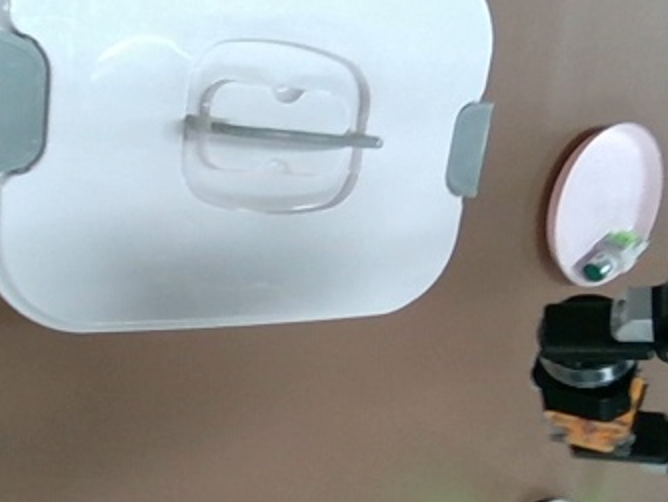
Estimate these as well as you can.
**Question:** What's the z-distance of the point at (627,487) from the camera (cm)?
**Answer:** about 112.3 cm

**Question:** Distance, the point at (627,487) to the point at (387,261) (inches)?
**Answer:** about 31.0 in

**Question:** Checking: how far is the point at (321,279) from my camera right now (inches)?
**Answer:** about 19.5 in

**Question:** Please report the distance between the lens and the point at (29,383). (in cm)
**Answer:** about 55.5 cm

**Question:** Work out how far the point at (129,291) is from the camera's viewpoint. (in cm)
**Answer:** about 41.5 cm

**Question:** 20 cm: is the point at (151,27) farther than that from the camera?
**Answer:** yes

